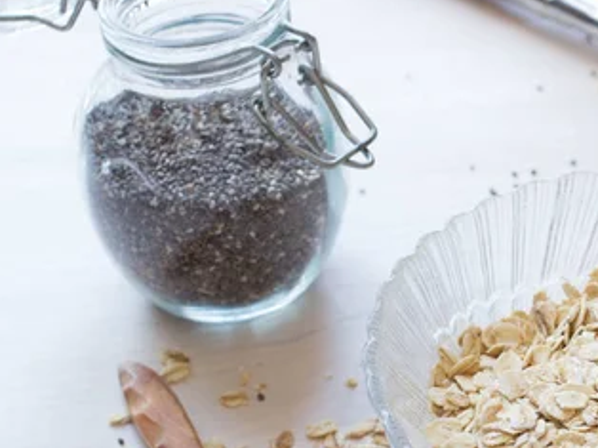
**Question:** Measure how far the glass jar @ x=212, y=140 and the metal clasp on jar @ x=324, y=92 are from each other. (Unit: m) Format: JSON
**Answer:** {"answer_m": 0.039}

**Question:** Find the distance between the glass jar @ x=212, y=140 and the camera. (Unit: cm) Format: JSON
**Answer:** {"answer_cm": 67.1}

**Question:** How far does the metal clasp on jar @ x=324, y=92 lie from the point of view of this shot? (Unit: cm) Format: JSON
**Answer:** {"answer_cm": 65.7}

